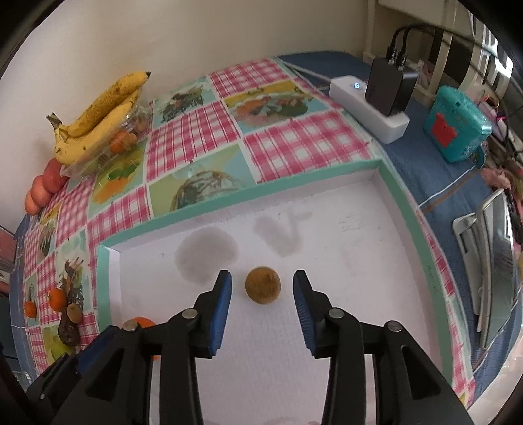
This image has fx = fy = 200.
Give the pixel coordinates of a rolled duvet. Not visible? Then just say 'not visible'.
not visible
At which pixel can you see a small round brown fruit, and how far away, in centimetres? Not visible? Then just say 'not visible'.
(262, 285), 13.4 centimeters
